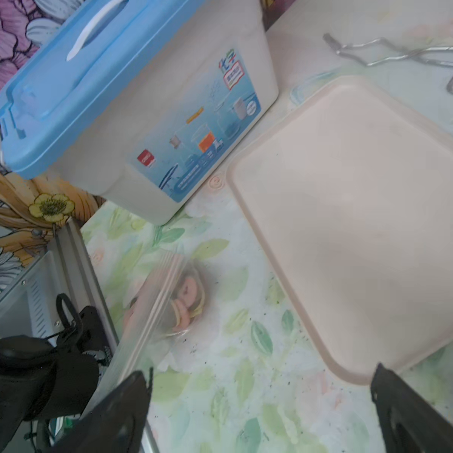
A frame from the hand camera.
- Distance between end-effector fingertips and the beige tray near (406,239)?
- 8.2 in.
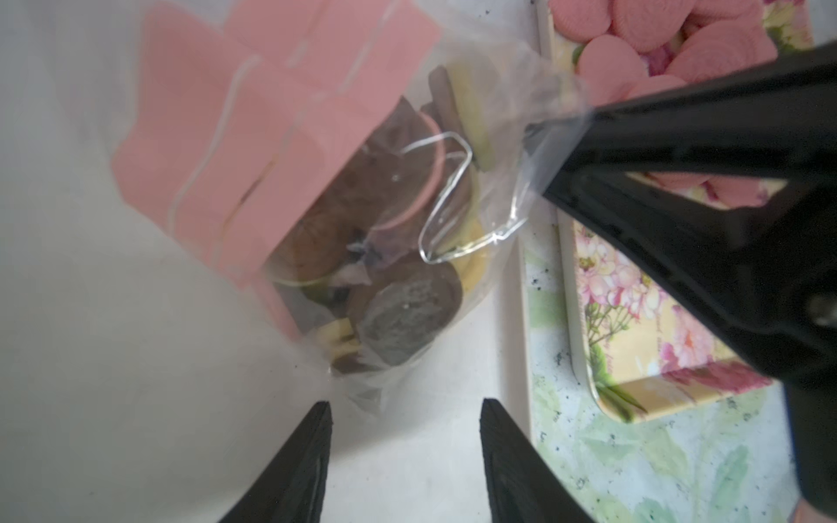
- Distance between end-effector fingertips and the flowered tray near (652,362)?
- 5.7 in.
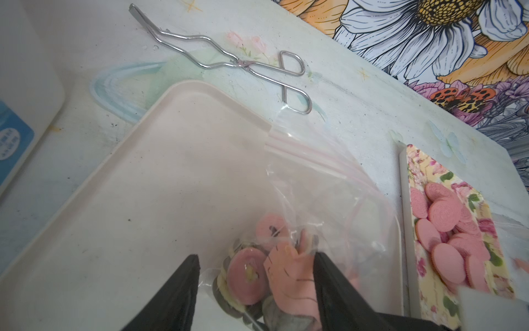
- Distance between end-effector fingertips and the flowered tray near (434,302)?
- 10.7 in.
